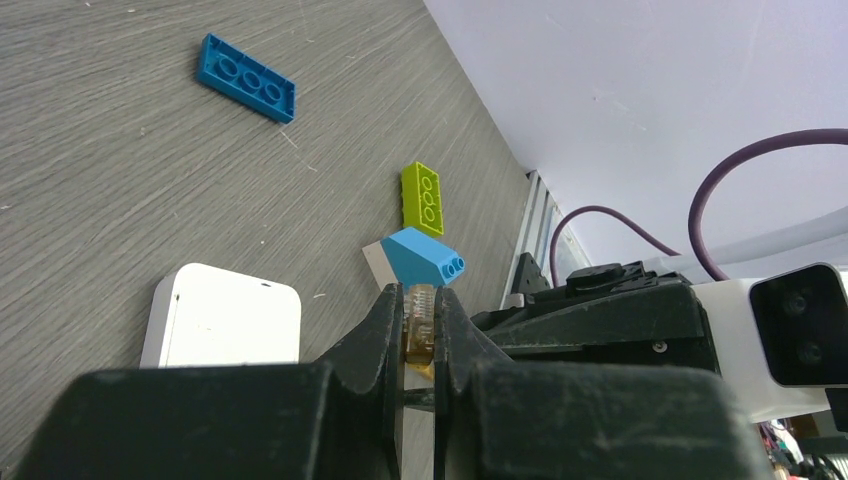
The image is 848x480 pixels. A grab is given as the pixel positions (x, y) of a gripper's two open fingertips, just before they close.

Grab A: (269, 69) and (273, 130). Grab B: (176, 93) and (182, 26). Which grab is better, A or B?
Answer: A

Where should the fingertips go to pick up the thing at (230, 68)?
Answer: [[246, 130], [268, 58]]

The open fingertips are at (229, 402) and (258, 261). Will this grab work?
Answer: Yes

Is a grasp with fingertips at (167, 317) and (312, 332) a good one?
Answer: No

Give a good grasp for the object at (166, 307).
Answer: [[217, 385], [230, 264]]

